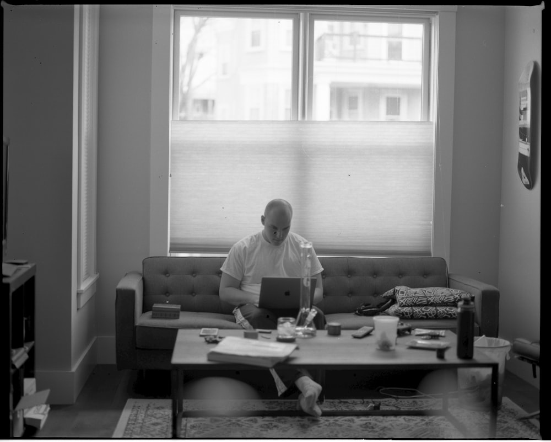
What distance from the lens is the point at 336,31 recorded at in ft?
14.5

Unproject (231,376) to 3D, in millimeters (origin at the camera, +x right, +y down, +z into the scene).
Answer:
(-250, 888, 3777)

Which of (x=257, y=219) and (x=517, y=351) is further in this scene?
(x=257, y=219)

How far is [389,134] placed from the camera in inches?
175

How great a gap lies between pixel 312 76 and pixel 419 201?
1.10 m

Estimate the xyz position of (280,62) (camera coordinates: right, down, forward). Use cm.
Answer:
(3, -106, 440)

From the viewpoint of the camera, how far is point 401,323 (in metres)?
3.38

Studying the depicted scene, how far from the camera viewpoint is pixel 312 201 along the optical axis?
4430 millimetres

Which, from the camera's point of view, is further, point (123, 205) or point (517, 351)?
point (123, 205)

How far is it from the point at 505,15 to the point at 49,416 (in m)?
3.68

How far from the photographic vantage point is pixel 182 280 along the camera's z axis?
13.3ft

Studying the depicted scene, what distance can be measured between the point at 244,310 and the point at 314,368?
1.11m

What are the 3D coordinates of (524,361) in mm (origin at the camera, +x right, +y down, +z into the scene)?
(1227, 688, 3250)

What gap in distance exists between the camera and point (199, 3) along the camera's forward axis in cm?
347

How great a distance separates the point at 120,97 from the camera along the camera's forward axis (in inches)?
168

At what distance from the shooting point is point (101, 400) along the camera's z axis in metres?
3.39

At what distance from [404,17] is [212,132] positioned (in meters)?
1.50

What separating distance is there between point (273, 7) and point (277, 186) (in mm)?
1181

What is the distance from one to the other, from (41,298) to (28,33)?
1.31m

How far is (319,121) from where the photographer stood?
173 inches

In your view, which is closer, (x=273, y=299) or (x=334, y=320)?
(x=273, y=299)
